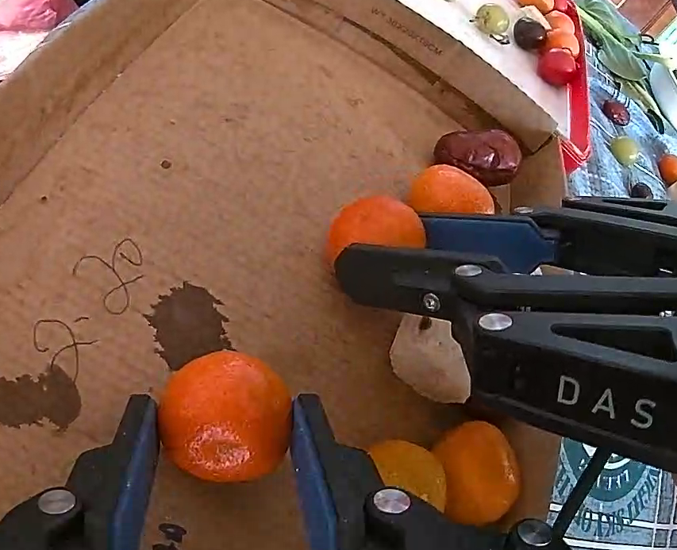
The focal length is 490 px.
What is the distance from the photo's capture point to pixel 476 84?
0.240m

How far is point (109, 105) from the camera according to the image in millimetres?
157

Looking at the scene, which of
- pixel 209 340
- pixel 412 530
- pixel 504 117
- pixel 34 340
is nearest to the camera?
pixel 412 530

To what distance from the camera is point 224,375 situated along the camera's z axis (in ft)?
0.361

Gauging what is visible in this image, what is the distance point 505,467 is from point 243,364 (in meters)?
0.096

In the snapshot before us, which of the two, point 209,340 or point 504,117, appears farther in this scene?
point 504,117

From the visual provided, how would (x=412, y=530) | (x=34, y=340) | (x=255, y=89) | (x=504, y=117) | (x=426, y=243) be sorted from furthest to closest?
(x=504, y=117)
(x=255, y=89)
(x=426, y=243)
(x=34, y=340)
(x=412, y=530)

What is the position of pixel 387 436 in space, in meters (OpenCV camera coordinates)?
(0.018, 0.054, 0.159)

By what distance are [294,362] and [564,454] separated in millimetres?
150

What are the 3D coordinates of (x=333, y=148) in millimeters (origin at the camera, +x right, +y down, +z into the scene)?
(-1, -52, 201)

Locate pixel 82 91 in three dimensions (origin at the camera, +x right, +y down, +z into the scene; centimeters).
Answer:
(-8.7, -6.6, 14.5)

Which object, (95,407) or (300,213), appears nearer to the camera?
(95,407)

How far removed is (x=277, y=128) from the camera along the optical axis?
190 mm

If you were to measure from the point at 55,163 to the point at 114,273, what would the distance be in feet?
0.150

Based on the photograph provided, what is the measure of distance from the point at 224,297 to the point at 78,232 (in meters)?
0.051

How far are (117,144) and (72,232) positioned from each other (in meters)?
0.038

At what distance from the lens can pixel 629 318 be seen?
0.273 feet

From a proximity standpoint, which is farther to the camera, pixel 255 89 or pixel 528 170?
pixel 528 170

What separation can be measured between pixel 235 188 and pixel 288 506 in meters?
0.108

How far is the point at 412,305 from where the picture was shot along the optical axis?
0.433 feet

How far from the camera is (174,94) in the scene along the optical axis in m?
0.173

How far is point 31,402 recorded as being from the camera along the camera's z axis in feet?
0.358

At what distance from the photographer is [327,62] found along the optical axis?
0.226 meters
